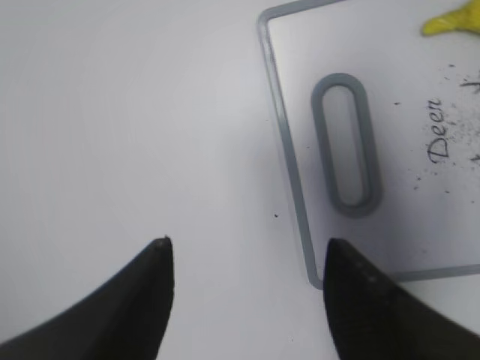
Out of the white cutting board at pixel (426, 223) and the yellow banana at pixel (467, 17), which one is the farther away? the white cutting board
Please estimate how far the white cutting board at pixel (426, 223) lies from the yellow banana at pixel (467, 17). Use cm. 14.8 cm
